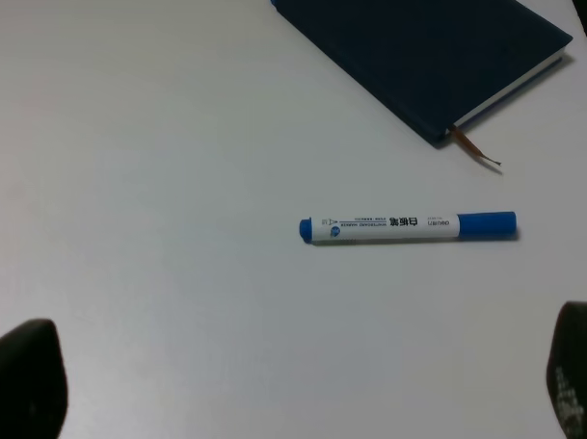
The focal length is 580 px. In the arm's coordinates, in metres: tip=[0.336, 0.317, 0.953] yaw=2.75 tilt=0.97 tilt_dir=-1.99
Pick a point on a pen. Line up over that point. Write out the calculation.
Pen: at (409, 228)
Going straight down, the gripper lands: below the picture
Offset right in the picture ≈ 0.088 m
Offset up in the picture ≈ 0.154 m
Picture right, in the arm's axes = (cos(yaw), sin(yaw)) = (cos(2.75), sin(2.75)) = (-0.924, 0.382)
Picture up, in the arm's axes = (-sin(yaw), cos(yaw)) = (-0.382, -0.924)
Move = offset right × picture right + offset up × picture up = 0.088 × (-0.924, 0.382) + 0.154 × (-0.382, -0.924) = (-0.140, -0.109) m
New position = tip + move = (0.336, 0.317) + (-0.140, -0.109) = (0.196, 0.208) m
Distance to move = √((-0.140)² + (-0.109)²) = 0.177 m
Lined up before the move (within 0.02 m)? 0.177 ≥ 0.02, so no
